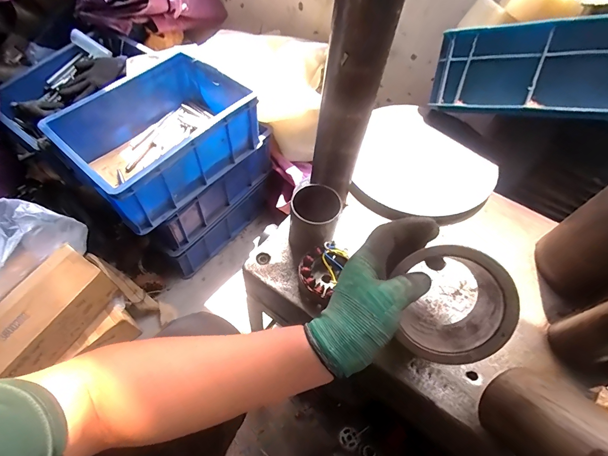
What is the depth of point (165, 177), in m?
0.69
